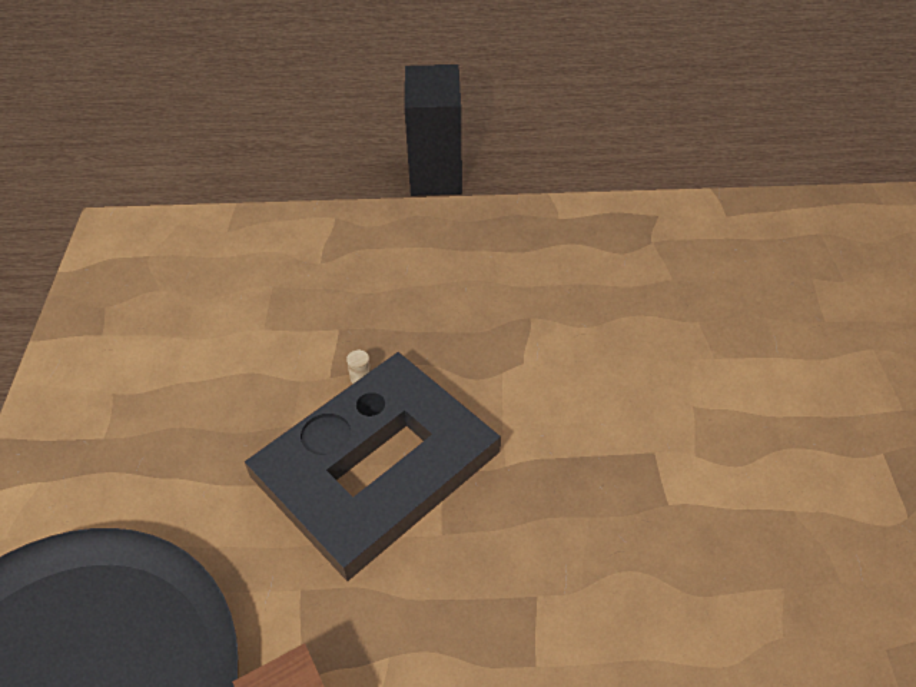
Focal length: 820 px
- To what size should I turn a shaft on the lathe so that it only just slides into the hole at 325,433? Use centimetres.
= 4.7
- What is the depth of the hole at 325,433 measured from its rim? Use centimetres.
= 0.6
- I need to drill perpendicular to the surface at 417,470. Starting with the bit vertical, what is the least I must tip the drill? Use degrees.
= 0
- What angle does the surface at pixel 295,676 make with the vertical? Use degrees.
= 90
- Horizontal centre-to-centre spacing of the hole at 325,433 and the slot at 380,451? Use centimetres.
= 5.7
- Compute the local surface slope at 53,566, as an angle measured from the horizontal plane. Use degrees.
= 26
